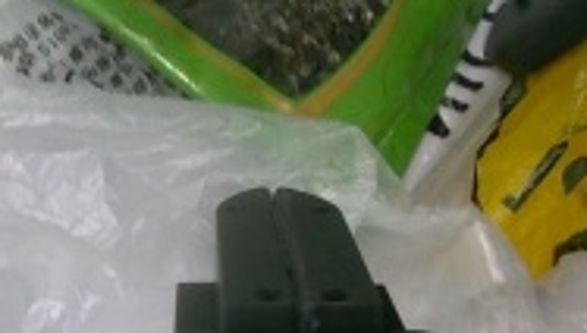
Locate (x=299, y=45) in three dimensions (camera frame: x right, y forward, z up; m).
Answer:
(0.001, 0.155, 0.027)

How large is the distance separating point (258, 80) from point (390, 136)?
3.3 cm

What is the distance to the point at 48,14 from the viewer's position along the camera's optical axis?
0.483ft

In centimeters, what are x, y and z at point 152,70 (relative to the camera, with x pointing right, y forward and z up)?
(-3.1, 14.5, 2.0)

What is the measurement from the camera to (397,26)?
163 mm

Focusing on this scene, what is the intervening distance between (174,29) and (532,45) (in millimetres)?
76

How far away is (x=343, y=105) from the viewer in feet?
0.50

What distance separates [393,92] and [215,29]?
43 mm

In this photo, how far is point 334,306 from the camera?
0.248 feet

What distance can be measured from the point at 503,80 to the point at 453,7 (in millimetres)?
21

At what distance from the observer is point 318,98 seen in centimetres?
15.0

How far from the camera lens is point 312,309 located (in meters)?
0.08

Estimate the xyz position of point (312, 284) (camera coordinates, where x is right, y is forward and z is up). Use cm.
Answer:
(0.2, 7.9, -1.4)

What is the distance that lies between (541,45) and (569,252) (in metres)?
0.05

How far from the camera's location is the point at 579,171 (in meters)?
0.16

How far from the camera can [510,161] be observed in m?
0.17

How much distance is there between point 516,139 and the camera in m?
0.17

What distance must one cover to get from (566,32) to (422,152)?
39mm

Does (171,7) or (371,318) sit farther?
(171,7)
